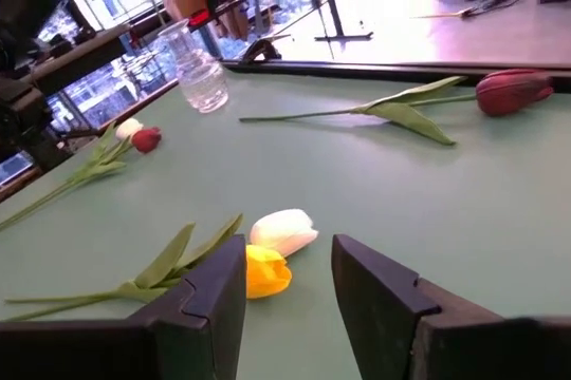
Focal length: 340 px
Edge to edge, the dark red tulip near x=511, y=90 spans 3.1 cm.
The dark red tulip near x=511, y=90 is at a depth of 25.5 cm.
